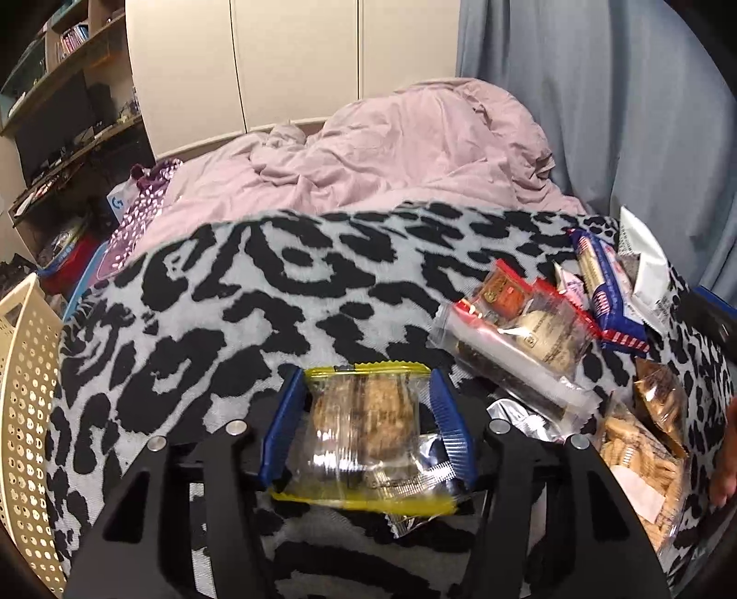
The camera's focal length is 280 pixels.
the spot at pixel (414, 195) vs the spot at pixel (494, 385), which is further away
the spot at pixel (414, 195)
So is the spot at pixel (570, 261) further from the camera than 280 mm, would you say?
no
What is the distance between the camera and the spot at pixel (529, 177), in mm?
631 mm
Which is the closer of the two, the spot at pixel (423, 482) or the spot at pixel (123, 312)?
the spot at pixel (423, 482)
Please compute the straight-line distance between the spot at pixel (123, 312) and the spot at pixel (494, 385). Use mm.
248 mm
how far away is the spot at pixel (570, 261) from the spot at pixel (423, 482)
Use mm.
216 mm
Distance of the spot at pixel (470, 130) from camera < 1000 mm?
yes
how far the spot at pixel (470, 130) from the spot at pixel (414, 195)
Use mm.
349 mm
